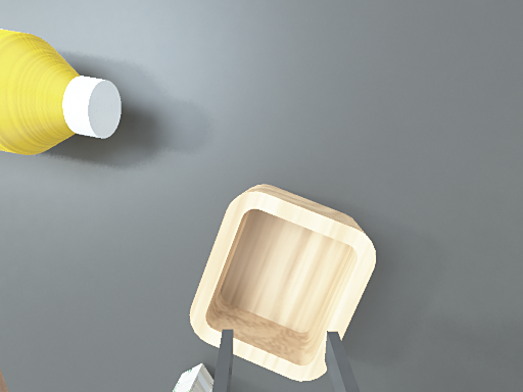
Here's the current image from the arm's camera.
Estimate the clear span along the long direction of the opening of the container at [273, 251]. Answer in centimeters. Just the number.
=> 6.8
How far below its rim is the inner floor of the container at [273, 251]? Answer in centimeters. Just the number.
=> 3.2
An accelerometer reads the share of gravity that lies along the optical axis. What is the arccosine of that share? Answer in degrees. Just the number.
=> 10
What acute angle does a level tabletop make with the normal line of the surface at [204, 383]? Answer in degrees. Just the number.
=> 0
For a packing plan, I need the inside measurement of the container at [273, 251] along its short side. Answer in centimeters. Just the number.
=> 6.0
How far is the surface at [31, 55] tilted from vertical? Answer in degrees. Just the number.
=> 31
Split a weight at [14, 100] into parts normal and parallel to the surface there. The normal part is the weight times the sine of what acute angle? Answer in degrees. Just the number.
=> 55
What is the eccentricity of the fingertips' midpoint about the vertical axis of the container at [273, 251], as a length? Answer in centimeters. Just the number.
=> 0.5
